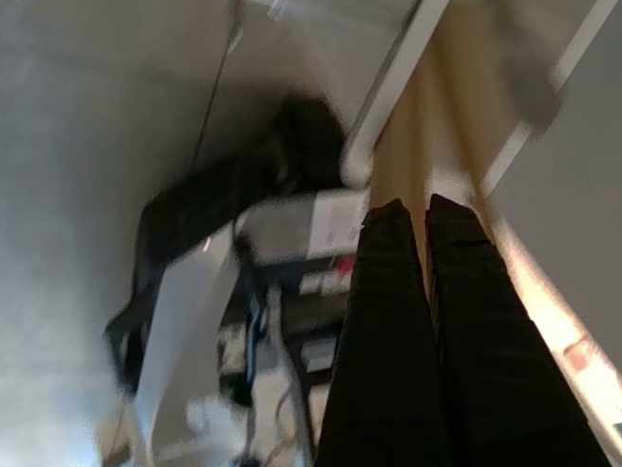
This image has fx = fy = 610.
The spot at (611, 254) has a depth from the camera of 23.8cm.
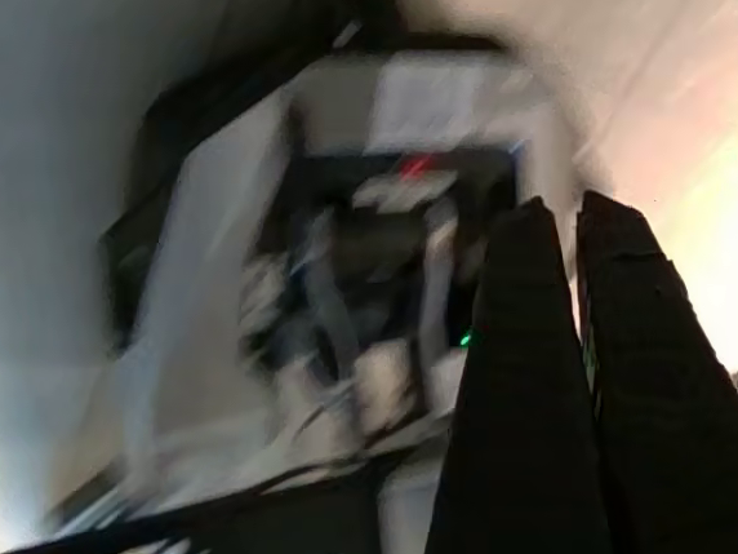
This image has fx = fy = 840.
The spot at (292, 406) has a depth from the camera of 106.6cm.
